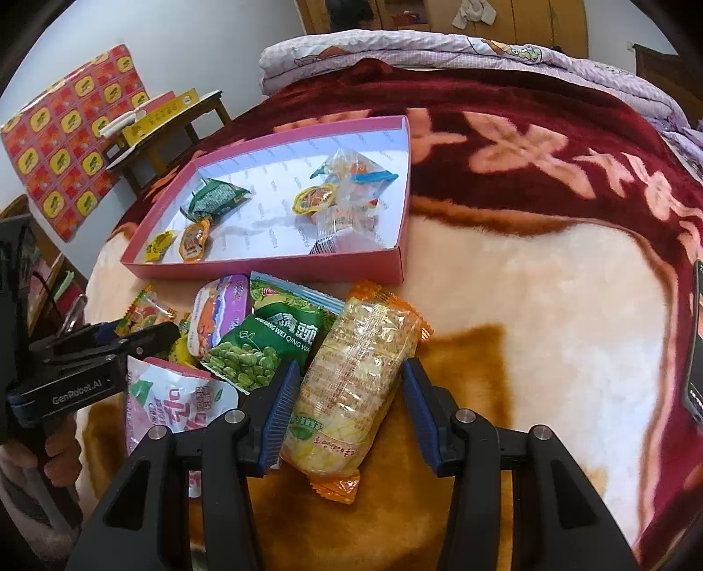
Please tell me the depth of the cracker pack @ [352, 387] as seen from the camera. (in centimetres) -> Approximately 10.7 cm.
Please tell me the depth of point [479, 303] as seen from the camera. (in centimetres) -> Approximately 13.9 cm.
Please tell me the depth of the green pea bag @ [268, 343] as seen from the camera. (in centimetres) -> Approximately 12.3 cm.
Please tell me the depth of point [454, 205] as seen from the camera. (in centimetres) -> Approximately 18.1 cm.
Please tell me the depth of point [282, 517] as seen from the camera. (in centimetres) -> Approximately 10.0 cm.
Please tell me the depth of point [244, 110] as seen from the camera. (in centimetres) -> Approximately 170.0 cm.
